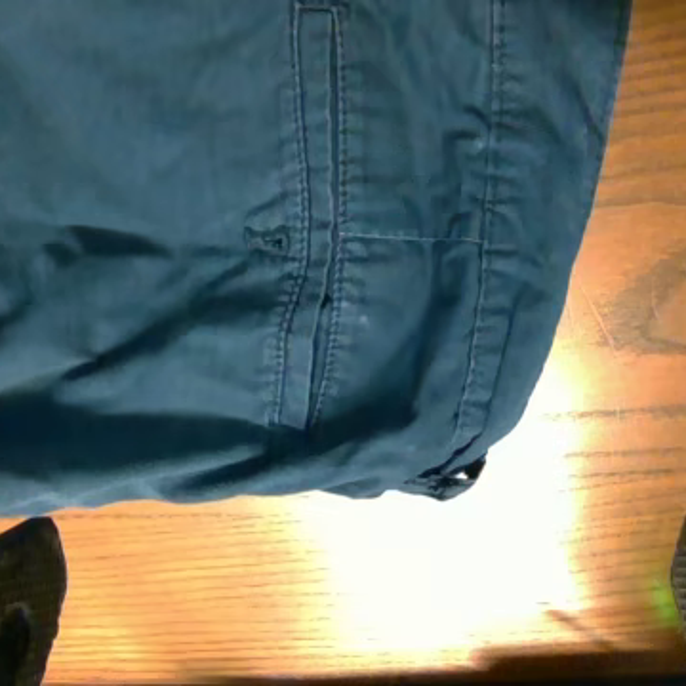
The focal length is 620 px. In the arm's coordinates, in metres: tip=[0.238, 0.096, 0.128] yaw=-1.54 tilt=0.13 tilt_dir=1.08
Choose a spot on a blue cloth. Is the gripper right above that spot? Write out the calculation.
Blue cloth: pixel (172, 231)
Going straight down, the gripper lands at: (407, 303)
Offset right in the image ≈ -0.086 m
Offset up in the image ≈ 0.023 m
Image right, in the arm's axes = (cos(yaw), sin(yaw)) = (cos(-1.54), sin(-1.54)) = (0.031, -1.000)
Image up, in the arm's axes = (-sin(yaw), cos(yaw)) = (1.000, 0.031)
Move = offset right · image right + offset up · image up = -0.086 · (0.031, -1.000) + 0.023 · (1.000, 0.031) = (0.020, 0.087) m
Target = tip + move = (0.238, 0.096) + (0.020, 0.087) = (0.258, 0.183) m
Length of the move = √(0.020² + 0.087²) = 0.089 m
Lined up (within 0.02 m)? 0.089 ≥ 0.02, so no
